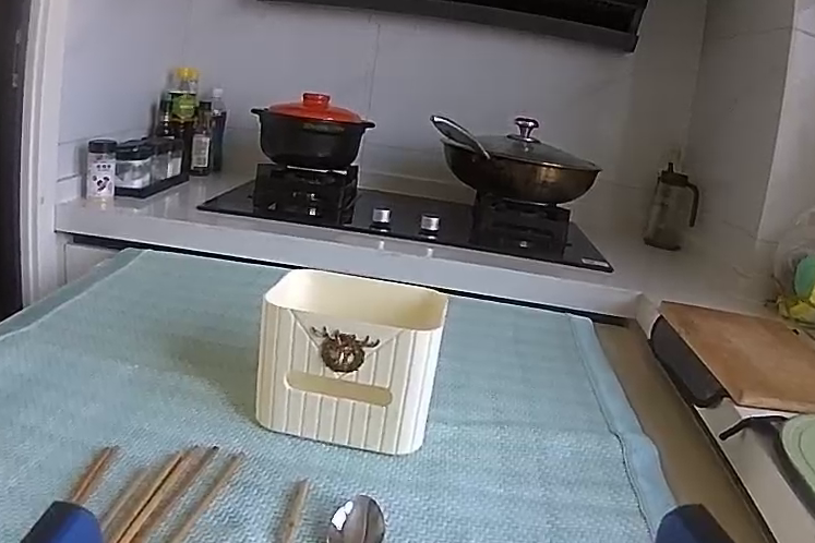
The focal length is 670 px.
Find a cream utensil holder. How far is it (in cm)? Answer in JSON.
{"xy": [346, 347], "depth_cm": 58.2}
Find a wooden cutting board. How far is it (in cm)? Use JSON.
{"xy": [758, 358], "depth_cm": 74.1}
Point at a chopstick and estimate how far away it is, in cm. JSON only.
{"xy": [298, 495], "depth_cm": 52.4}
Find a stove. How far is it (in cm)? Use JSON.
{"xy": [286, 195], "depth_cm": 130.0}
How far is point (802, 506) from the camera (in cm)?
45.7
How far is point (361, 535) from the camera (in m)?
0.47
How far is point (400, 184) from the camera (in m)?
1.61
